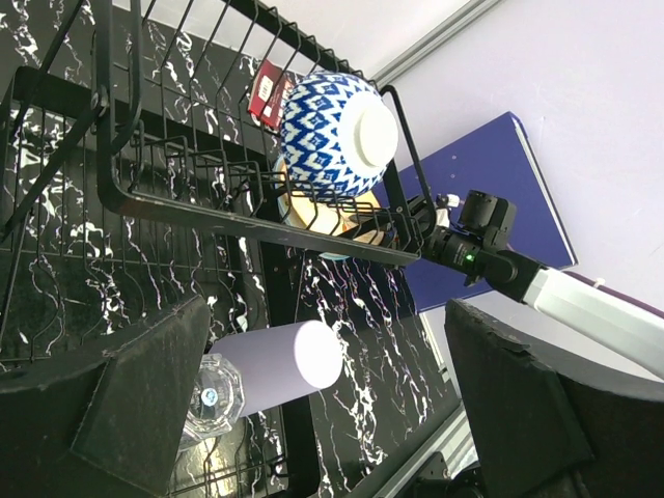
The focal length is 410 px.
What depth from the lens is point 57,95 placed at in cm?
39.6

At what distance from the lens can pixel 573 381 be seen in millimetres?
74

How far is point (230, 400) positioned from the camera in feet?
1.085

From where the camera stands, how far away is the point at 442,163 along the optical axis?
77.4cm

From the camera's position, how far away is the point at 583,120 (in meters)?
0.698

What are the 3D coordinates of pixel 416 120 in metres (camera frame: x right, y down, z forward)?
(0.182, -0.290, 0.886)

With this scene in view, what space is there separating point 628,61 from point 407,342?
600mm

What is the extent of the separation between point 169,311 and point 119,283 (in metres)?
0.334

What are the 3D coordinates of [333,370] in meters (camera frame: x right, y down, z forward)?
(0.000, 0.106, 0.364)

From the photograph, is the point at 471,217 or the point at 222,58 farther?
the point at 222,58

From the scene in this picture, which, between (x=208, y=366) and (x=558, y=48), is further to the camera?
(x=558, y=48)

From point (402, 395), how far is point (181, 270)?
428mm

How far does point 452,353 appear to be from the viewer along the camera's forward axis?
0.141 metres

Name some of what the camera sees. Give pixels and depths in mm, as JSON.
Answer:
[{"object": "bowl", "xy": [338, 135], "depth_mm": 313}]

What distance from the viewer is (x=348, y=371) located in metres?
0.607

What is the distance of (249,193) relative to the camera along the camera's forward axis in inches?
23.11

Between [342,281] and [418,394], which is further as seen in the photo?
[418,394]

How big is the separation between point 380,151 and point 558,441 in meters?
0.281
